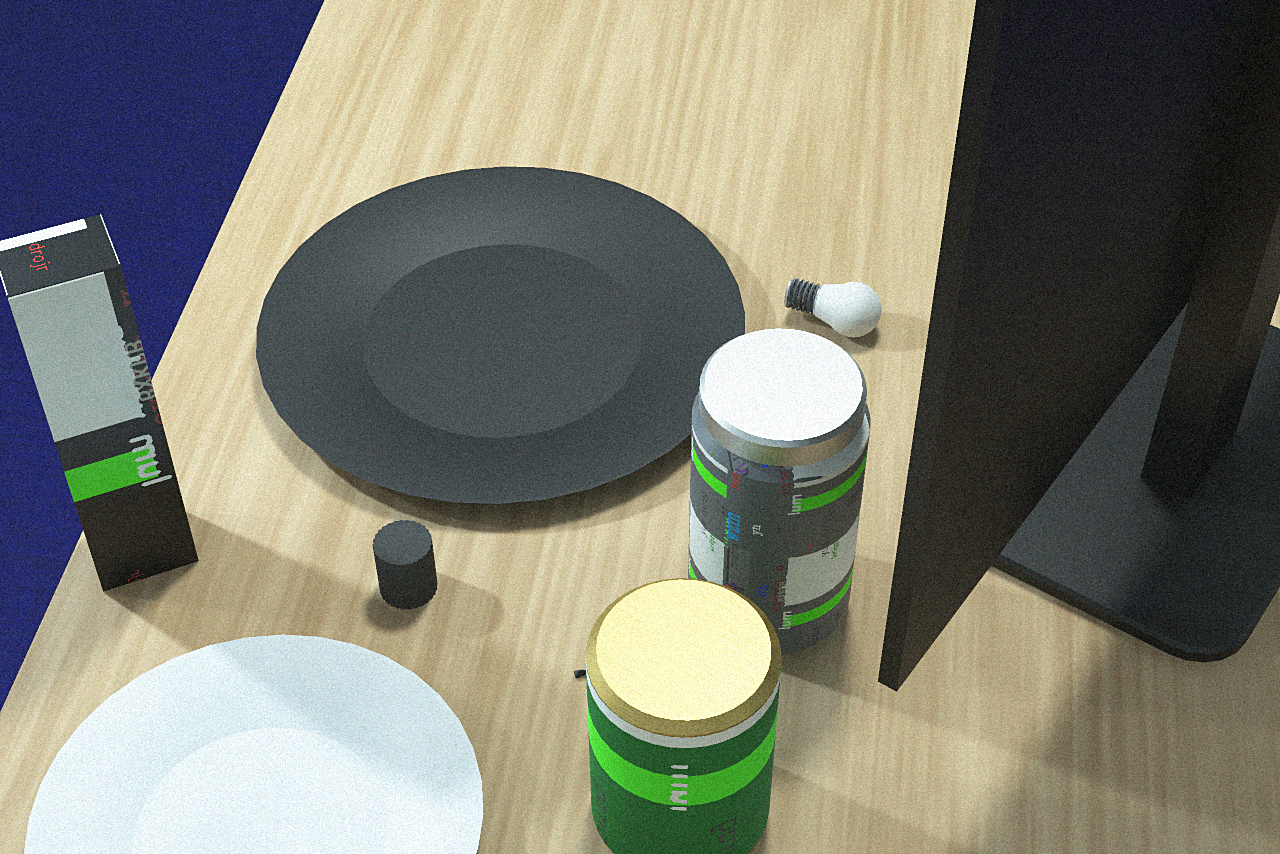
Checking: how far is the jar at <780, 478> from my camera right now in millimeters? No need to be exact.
774 mm.
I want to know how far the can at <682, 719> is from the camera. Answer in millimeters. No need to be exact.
707 mm.
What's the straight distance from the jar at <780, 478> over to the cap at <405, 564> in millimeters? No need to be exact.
186 mm.
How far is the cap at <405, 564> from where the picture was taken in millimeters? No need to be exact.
859 mm.
